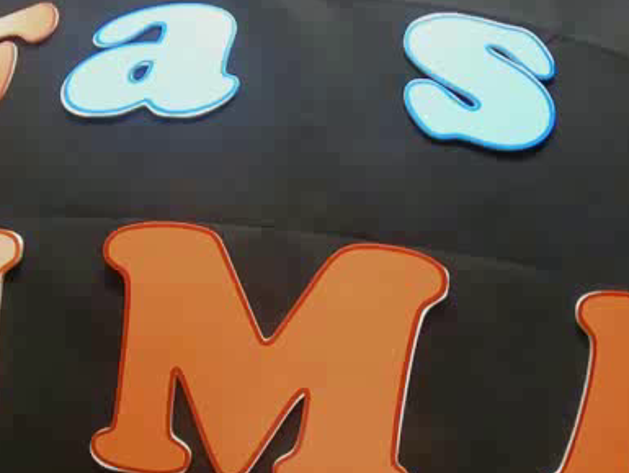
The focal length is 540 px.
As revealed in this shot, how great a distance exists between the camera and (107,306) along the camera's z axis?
0.540 metres

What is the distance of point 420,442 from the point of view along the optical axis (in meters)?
0.487

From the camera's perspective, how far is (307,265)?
1.779 feet

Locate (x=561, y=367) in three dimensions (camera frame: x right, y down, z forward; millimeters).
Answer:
(268, 139, 503)

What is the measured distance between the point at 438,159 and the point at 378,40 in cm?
19.9

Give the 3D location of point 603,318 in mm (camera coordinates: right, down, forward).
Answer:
(321, 77, 513)

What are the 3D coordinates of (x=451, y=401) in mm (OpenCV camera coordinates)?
(144, 183, 497)

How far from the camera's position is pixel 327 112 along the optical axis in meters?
0.592

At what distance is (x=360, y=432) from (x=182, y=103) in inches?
18.45

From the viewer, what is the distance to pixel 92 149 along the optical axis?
23.35 inches

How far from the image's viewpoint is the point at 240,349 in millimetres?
517

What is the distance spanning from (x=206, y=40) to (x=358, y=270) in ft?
1.276

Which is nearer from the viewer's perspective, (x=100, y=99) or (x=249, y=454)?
(x=249, y=454)

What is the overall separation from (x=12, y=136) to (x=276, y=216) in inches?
15.03

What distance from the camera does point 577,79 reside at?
0.603 m

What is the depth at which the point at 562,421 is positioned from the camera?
487 millimetres

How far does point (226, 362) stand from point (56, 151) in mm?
369

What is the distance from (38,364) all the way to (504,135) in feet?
2.020

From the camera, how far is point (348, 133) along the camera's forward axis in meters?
0.583
